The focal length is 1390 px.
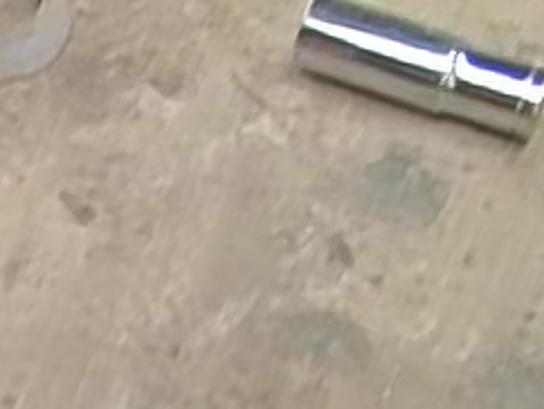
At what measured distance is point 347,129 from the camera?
17.07 inches

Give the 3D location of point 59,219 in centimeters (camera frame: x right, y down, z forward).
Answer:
(-6.3, 0.4, 41.7)

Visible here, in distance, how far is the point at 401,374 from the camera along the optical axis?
38.7cm

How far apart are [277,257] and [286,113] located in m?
0.053

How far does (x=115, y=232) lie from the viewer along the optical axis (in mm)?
414

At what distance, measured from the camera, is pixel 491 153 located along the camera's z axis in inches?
16.90

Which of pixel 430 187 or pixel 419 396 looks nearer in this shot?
pixel 419 396

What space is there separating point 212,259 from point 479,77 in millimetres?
100

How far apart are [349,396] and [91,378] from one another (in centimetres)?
7.1

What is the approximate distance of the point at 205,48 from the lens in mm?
452

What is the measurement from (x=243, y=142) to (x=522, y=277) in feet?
0.313

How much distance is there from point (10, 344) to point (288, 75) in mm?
123

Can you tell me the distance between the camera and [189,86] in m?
0.444

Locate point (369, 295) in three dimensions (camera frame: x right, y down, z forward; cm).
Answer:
(2.8, 2.6, 40.1)

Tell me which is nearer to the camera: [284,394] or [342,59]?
[284,394]

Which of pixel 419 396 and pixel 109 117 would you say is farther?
pixel 109 117

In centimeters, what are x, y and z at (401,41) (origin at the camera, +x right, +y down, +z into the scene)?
(4.0, -5.1, 43.1)

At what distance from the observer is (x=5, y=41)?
1.443 ft

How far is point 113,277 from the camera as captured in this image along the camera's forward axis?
40.5cm

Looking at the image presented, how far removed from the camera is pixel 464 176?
0.426 meters

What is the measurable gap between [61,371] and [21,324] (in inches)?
0.75
